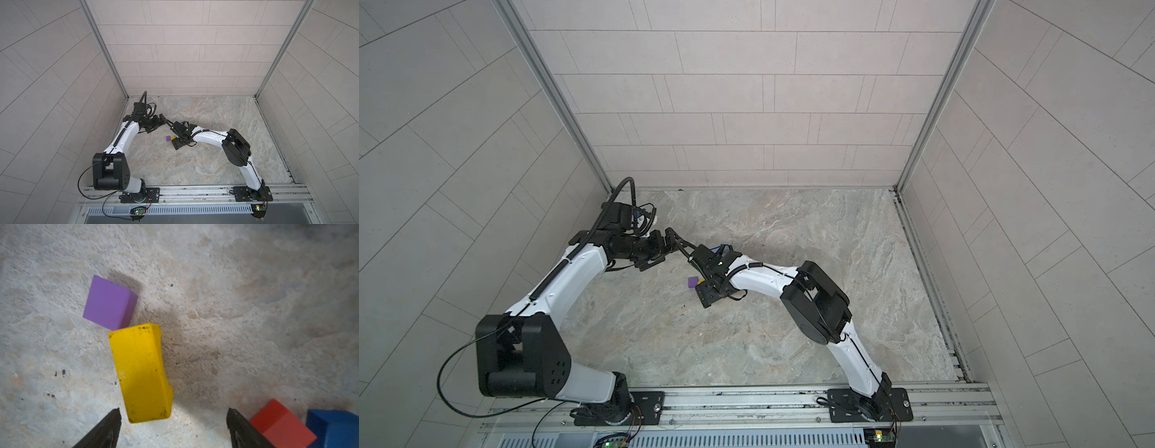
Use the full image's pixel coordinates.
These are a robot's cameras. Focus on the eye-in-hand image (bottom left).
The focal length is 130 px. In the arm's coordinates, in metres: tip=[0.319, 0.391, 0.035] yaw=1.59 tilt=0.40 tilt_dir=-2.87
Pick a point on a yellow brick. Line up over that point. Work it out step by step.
Yellow brick: at (141, 373)
Spot straight below the gripper: (173, 405)
Offset right in the image: about -0.017 m
Offset up in the image: about 0.034 m
Image right, in the arm's axes = (cos(yaw), sin(yaw)) = (cos(1.59), sin(1.59)) = (-0.019, 1.000)
Image up, in the arm's axes = (-sin(yaw), cos(yaw)) = (-1.000, -0.019)
Move = offset right * image right + offset up * image up = -0.017 * (-0.019, 1.000) + 0.034 * (-1.000, -0.019) = (-0.034, -0.018) m
Goal = tip + move = (0.319, 0.391) + (-0.034, -0.018) = (0.285, 0.373) m
Length of the move = sqrt((-0.034)^2 + (-0.018)^2) = 0.038 m
Lined up before the move (within 0.02 m)? 0.038 >= 0.02, so no
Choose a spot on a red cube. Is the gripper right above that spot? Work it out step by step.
Red cube: at (281, 423)
Spot straight below the gripper: (173, 405)
Offset right in the image: about 0.078 m
Offset up in the image: about -0.001 m
Image right, in the arm's axes = (cos(yaw), sin(yaw)) = (cos(1.59), sin(1.59)) = (-0.019, 1.000)
Image up, in the arm's axes = (-sin(yaw), cos(yaw)) = (-1.000, -0.019)
Move = offset right * image right + offset up * image up = 0.078 * (-0.019, 1.000) + (-0.001) * (-1.000, -0.019) = (0.000, 0.078) m
Goal = tip + move = (0.319, 0.391) + (0.000, 0.078) = (0.319, 0.469) m
Length of the move = sqrt(0.000^2 + 0.078^2) = 0.078 m
Lined up (within 0.02 m)? 0.078 >= 0.02, so no
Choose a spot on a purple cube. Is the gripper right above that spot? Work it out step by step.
Purple cube: at (109, 302)
Spot straight below the gripper: (173, 405)
Offset right in the image: about -0.043 m
Offset up in the image: about 0.078 m
Image right, in the arm's axes = (cos(yaw), sin(yaw)) = (cos(1.59), sin(1.59)) = (-0.019, 1.000)
Image up, in the arm's axes = (-sin(yaw), cos(yaw)) = (-1.000, -0.019)
Move = offset right * image right + offset up * image up = -0.043 * (-0.019, 1.000) + 0.078 * (-1.000, -0.019) = (-0.077, -0.044) m
Goal = tip + move = (0.319, 0.391) + (-0.077, -0.044) = (0.242, 0.347) m
Length of the move = sqrt((-0.077)^2 + (-0.044)^2) = 0.089 m
Lined up (within 0.02 m)? 0.089 >= 0.02, so no
